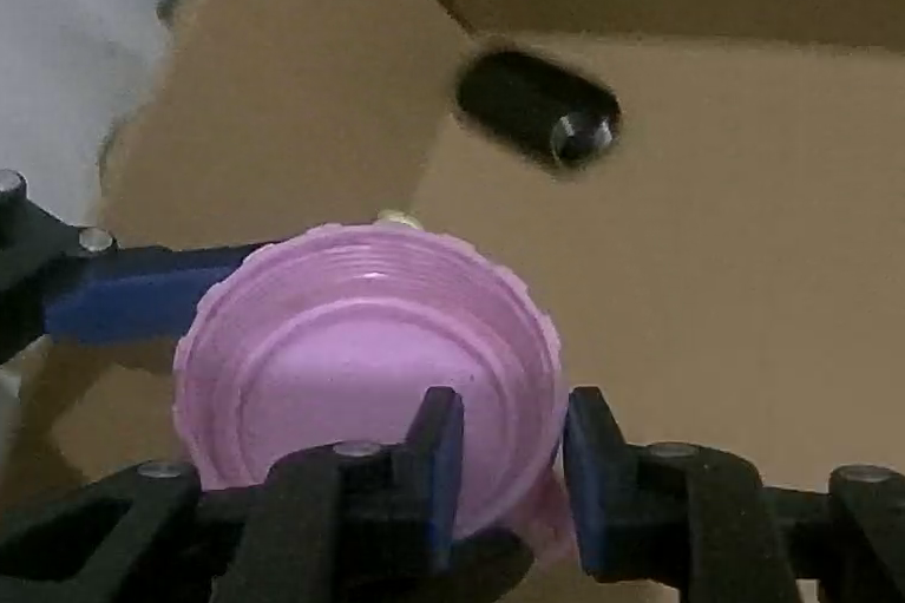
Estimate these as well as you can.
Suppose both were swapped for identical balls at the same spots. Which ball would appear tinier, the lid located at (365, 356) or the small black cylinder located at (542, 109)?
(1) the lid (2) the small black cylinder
(2)
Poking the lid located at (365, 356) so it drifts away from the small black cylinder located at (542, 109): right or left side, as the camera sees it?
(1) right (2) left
(1)
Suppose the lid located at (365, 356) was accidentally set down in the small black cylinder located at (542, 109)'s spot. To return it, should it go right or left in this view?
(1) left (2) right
(1)
